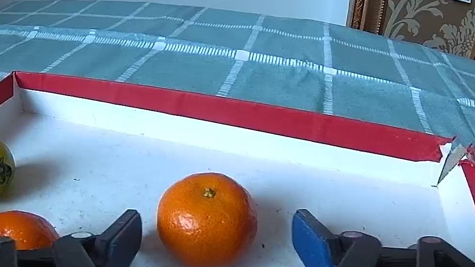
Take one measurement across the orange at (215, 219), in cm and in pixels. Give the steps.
True size ≈ 4.2 cm
Endpoints: (157, 224), (256, 216)
Size in the image = √((256 − 157)² + (224 − 216)²) = 99 px
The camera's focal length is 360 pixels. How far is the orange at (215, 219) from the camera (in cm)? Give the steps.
Distance = focal length × true size / size in the image = 360 × 4.2 / 99 = 15.3 cm
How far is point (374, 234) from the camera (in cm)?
17.4
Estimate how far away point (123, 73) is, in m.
0.33
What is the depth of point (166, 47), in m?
0.38
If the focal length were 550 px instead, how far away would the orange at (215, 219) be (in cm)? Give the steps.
Distance = focal length × true size / size in the image = 550 × 4.2 / 99 = 23.3 cm
